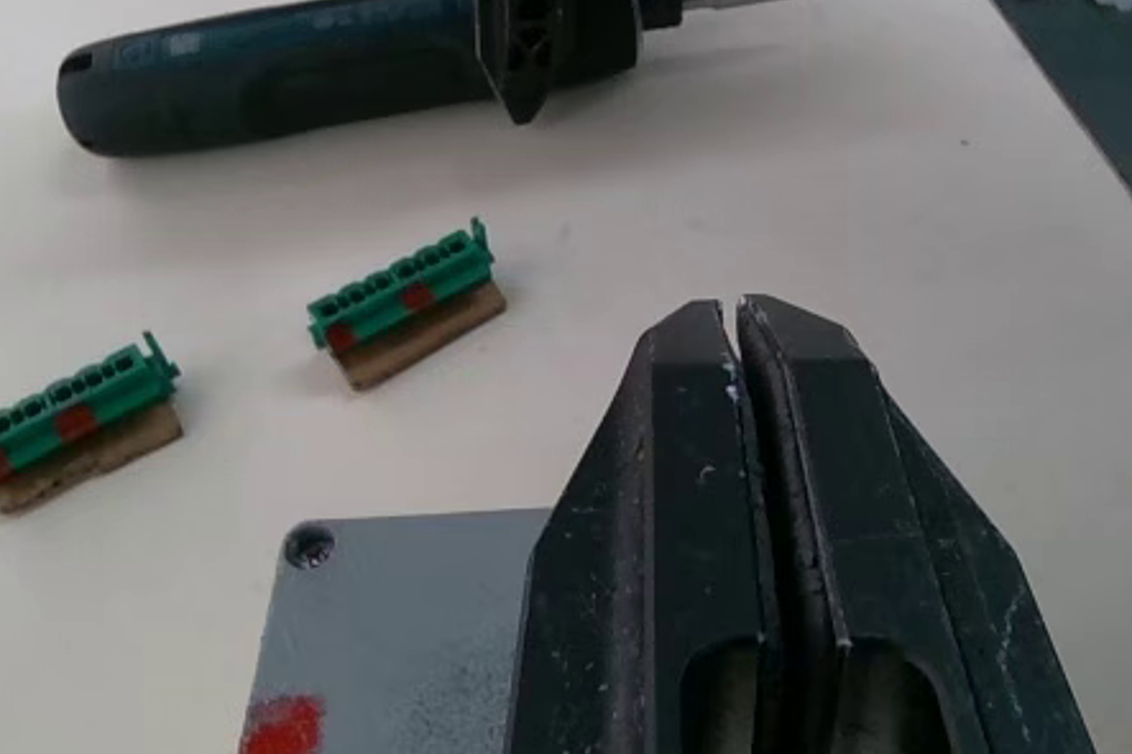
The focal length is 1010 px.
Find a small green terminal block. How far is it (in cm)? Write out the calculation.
Position in the image: (448, 267)
Endpoints: (312, 337), (487, 248)
Apparent span = sqrt((487 - 312)^2 + (337 - 248)^2) = 196 px
Actual span: about 4.6 cm
Depth = focal length * actual span / apparent span = 1010 * 4.6 / 196 = 23.7 cm
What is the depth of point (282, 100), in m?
0.294
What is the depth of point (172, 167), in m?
0.298
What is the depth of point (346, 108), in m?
0.299
